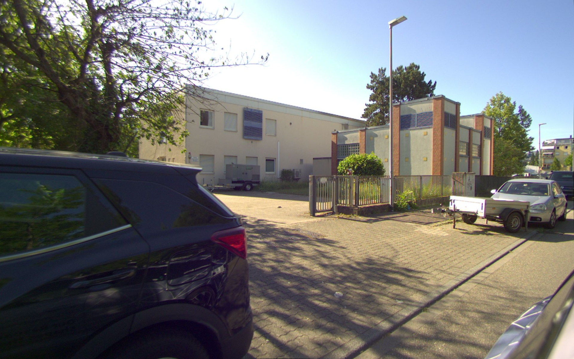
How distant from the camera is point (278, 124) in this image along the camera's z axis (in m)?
29.4

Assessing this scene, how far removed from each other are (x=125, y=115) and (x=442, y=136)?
57.3ft

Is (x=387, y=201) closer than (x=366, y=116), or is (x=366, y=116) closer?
(x=387, y=201)

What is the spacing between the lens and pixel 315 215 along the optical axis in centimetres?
997

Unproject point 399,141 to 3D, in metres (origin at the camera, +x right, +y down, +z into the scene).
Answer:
(8.05, -2.32, 20.47)

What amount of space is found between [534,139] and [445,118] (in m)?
36.2

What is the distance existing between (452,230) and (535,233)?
2314 mm

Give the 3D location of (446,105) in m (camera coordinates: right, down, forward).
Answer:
(10.29, -4.30, 18.74)

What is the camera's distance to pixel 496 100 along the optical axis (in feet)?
150

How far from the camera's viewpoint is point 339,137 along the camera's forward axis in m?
24.5

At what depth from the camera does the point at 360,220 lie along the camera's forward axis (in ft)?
28.9

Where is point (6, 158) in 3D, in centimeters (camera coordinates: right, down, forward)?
(-124, -8, 132)

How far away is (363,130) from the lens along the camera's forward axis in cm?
2259

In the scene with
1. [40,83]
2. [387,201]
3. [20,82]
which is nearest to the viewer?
[20,82]

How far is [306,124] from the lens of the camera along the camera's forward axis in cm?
3202

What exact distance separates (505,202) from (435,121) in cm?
1172

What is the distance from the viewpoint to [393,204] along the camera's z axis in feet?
37.3

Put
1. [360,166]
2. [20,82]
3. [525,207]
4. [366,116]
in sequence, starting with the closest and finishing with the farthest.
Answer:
[20,82] < [525,207] < [360,166] < [366,116]

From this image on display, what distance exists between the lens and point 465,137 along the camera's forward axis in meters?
21.2

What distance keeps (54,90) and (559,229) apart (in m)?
13.8

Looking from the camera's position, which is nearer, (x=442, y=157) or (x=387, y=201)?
(x=387, y=201)

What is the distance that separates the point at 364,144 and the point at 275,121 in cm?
1005

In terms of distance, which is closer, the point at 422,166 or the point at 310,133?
the point at 422,166
